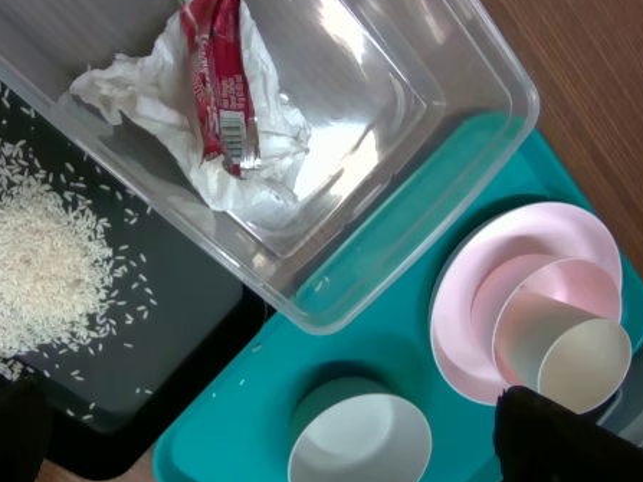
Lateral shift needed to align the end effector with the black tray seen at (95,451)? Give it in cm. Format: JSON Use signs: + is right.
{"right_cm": -13.7}

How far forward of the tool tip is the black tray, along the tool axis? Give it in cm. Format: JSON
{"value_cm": 17.6}

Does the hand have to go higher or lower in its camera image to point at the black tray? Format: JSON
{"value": "down"}

